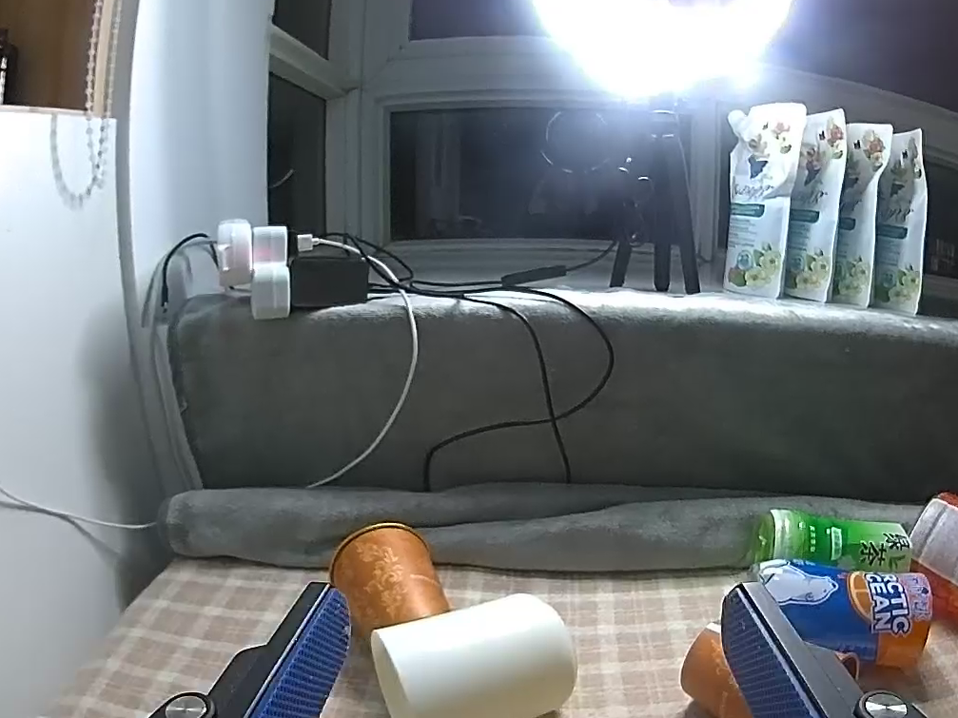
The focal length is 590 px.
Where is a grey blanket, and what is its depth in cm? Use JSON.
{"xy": [555, 529], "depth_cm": 44.3}
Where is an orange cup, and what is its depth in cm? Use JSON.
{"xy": [381, 567], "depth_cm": 34.7}
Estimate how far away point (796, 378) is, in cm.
44.8
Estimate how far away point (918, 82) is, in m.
0.990
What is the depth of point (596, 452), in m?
0.470
